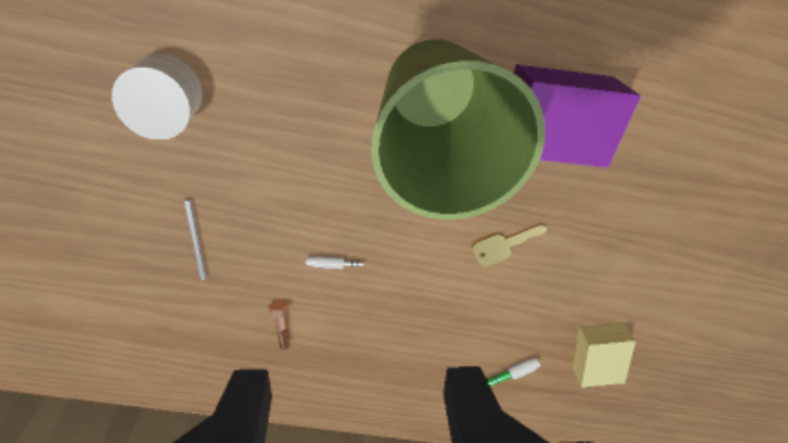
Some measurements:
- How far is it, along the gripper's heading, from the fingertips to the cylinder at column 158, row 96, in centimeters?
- 16.7 cm
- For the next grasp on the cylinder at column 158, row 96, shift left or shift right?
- Left
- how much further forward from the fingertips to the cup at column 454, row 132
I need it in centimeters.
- 17.5 cm
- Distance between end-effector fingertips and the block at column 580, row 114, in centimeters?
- 19.7 cm
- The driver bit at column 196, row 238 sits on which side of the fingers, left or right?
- Left
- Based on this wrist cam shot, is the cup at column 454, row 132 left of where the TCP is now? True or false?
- False
